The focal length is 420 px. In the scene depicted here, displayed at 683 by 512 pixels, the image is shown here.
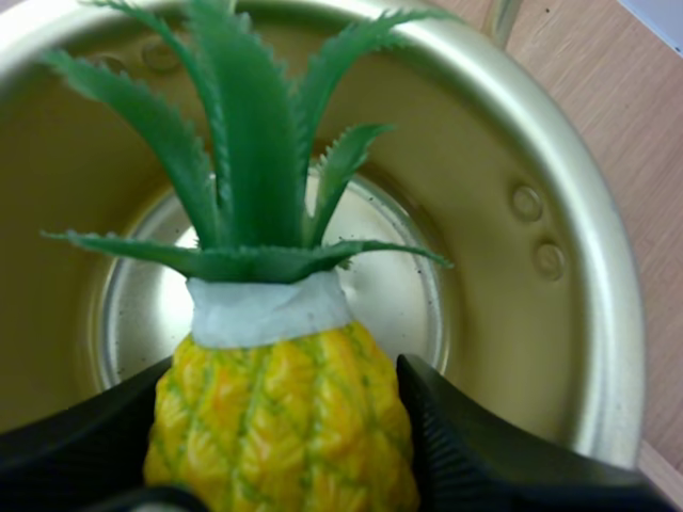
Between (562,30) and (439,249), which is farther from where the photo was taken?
(562,30)

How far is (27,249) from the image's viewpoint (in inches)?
4.42

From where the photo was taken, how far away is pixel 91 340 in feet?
0.465

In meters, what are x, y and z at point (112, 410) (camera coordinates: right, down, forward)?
(-0.045, 0.029, 0.080)

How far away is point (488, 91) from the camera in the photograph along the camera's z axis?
0.090m

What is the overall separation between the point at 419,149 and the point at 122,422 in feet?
0.332

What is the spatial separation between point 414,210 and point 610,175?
0.291 ft

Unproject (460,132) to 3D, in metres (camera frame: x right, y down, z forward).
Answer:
(0.030, -0.032, 0.105)

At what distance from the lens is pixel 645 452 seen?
129mm

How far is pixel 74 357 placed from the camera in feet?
0.454

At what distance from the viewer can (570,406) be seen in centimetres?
8.7

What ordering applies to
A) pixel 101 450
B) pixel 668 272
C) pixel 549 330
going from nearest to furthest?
pixel 101 450 → pixel 549 330 → pixel 668 272

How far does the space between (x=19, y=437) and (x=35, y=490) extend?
0.42 inches

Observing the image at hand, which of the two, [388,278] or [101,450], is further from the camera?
[388,278]

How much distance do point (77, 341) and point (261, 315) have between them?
98 millimetres

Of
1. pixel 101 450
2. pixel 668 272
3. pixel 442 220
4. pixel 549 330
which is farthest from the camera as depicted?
pixel 668 272

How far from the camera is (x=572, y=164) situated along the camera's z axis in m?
0.087

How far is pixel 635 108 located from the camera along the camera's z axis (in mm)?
173

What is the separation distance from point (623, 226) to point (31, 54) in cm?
13.0

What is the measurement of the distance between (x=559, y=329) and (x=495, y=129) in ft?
0.159

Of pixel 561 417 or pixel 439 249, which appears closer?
pixel 561 417

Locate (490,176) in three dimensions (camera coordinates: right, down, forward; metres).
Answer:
(0.038, -0.022, 0.106)

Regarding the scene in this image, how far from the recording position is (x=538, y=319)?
0.102 meters
